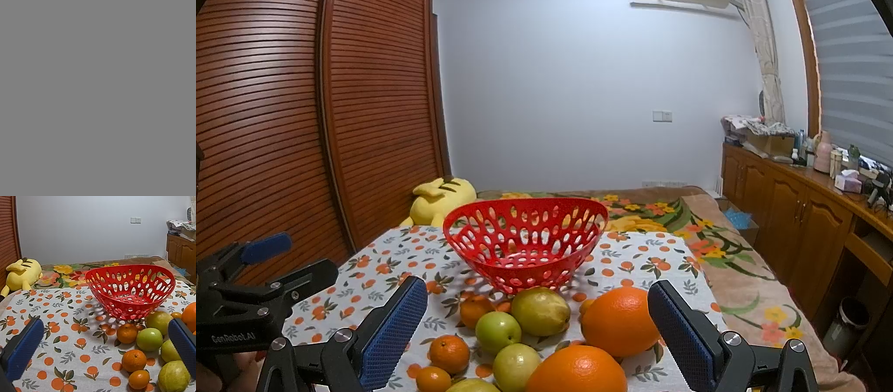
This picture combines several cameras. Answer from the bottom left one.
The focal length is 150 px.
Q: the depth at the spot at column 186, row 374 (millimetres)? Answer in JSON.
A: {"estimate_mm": 178}
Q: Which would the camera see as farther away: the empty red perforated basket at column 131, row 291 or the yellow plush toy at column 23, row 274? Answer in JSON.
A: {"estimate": "yellow plush toy"}
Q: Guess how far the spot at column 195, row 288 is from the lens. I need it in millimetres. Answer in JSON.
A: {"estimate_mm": 1041}
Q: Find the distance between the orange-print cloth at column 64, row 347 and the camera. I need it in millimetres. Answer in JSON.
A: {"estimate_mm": 311}
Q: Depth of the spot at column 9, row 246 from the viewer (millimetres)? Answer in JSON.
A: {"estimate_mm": 1021}
